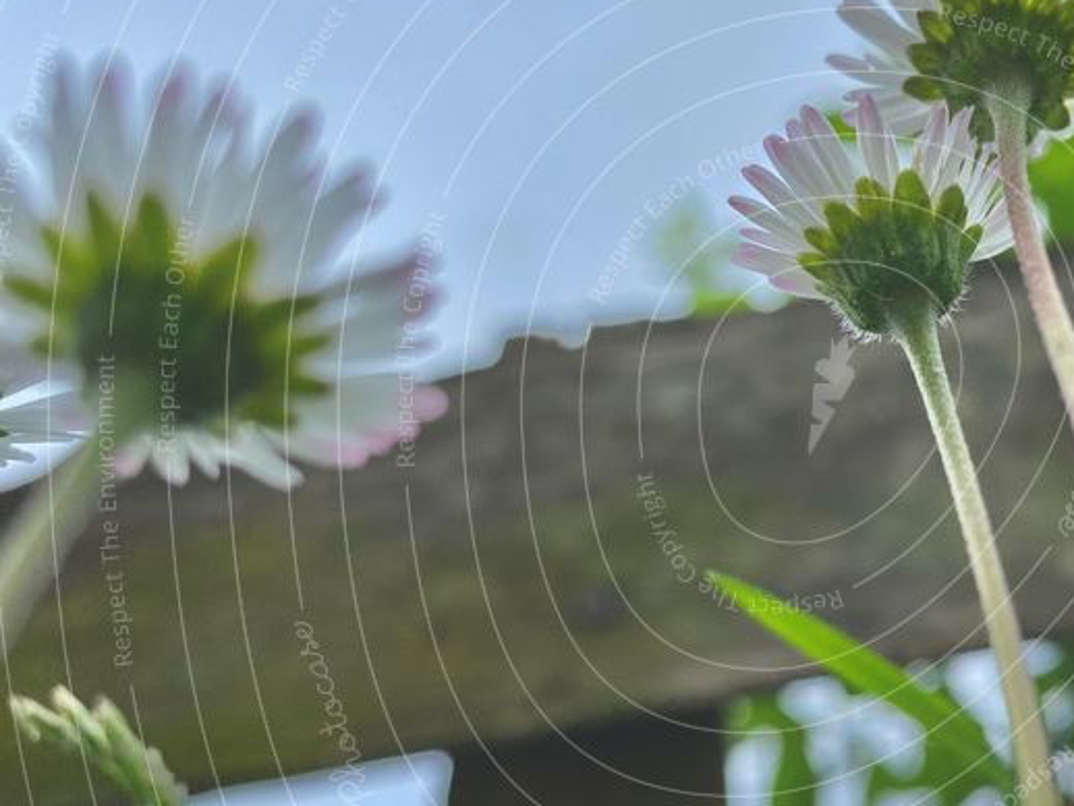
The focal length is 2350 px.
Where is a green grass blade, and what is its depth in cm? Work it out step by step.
Position in the image: (873, 678)
Edge pixels: (710, 572), (1012, 773)
Span in pixels = √((1012 − 710)² + (773 − 572)²) = 363 px
Physical span ≈ 2.4 cm
Depth = focal length × physical span ÷ span in pixels = 2350 × 2.4 ÷ 363 = 15.5 cm
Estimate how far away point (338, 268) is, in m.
0.17
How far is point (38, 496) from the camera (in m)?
0.16
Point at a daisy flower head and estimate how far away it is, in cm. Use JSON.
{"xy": [1008, 3], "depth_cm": 15.7}
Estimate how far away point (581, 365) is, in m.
0.20
